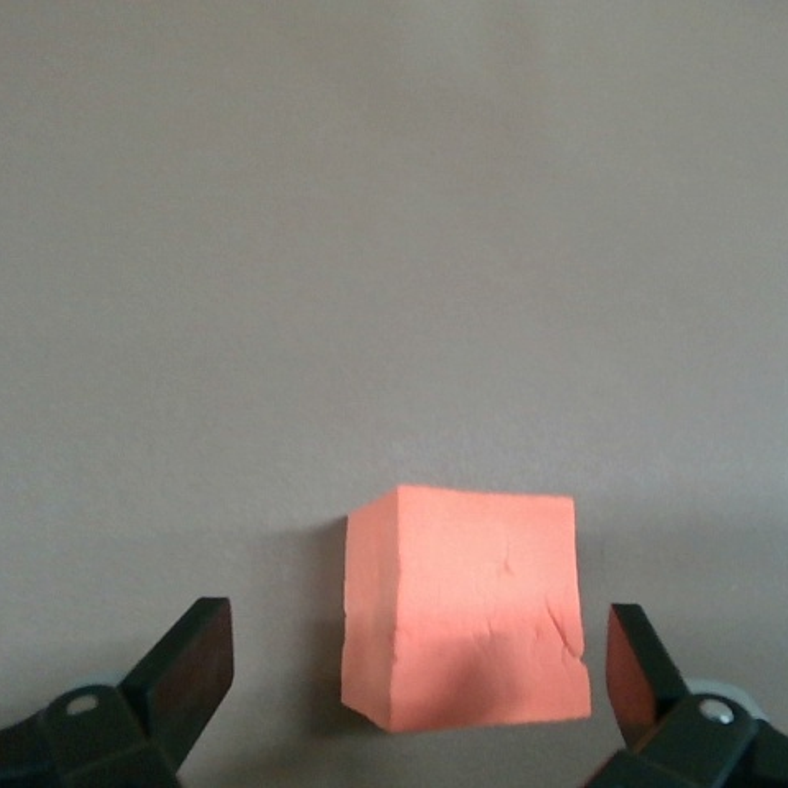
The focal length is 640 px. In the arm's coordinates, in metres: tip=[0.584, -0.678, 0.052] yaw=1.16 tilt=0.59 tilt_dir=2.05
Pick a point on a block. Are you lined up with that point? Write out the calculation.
Block: pixel (462, 598)
Where the gripper would land: (421, 641)
Gap right in the image: about 0.010 m
Gap up in the image: about 0.010 m
Image right, in the arm's axes = (cos(yaw), sin(yaw)) = (cos(1.16), sin(1.16)) = (0.399, 0.917)
Image up, in the arm's axes = (-sin(yaw), cos(yaw)) = (-0.917, 0.399)
Move = gap right * image right + gap up * image up = 0.010 * (0.399, 0.917) + 0.010 * (-0.917, 0.399) = (-0.005, 0.013) m
Goal = tip + move = (0.584, -0.678) + (-0.005, 0.013) = (0.579, -0.665) m
Length of the move = sqrt((-0.005)^2 + 0.013^2) = 0.014 m
Lined up (within 0.02 m)? 0.014 < 0.02, so yes
